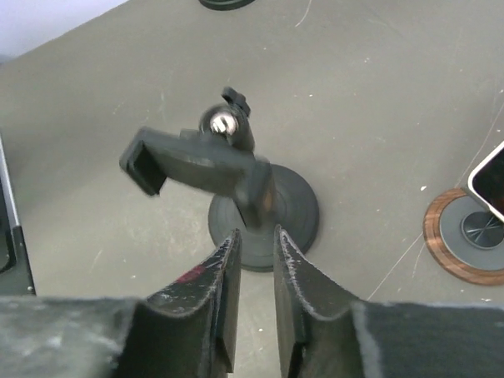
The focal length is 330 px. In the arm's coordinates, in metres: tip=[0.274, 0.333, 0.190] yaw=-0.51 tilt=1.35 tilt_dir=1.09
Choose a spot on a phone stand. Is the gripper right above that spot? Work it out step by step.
Phone stand: at (475, 247)
Going straight down, the gripper lands at: (286, 299)
Offset right in the picture ≈ 0.171 m
Offset up in the picture ≈ 0.037 m
Picture right, in the arm's axes = (cos(yaw), sin(yaw)) = (cos(-0.51), sin(-0.51)) = (0.873, -0.488)
Picture up, in the arm's axes = (-sin(yaw), cos(yaw)) = (0.488, 0.873)
Move = offset right · picture right + offset up · picture up = 0.171 · (0.873, -0.488) + 0.037 · (0.488, 0.873) = (0.167, -0.051) m
Target = tip + move = (0.274, 0.333) + (0.167, -0.051) = (0.441, 0.282) m
Length of the move = √(0.167² + (-0.051)²) = 0.175 m
Lined up (within 0.02 m)? 0.175 ≥ 0.02, so no
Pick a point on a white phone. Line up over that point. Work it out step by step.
White phone: at (501, 181)
Going straight down, the gripper lands at: (286, 299)
Offset right in the picture ≈ 0.162 m
Offset up in the picture ≈ 0.061 m
Picture right, in the arm's axes = (cos(yaw), sin(yaw)) = (cos(-0.51), sin(-0.51)) = (0.873, -0.488)
Picture up, in the arm's axes = (-sin(yaw), cos(yaw)) = (0.488, 0.873)
Move = offset right · picture right + offset up · picture up = 0.162 · (0.873, -0.488) + 0.061 · (0.488, 0.873) = (0.171, -0.026) m
Target = tip + move = (0.274, 0.333) + (0.171, -0.026) = (0.445, 0.307) m
Length of the move = √(0.171² + (-0.026)²) = 0.173 m
Lined up already (within 0.02 m)? 0.173 ≥ 0.02, so no
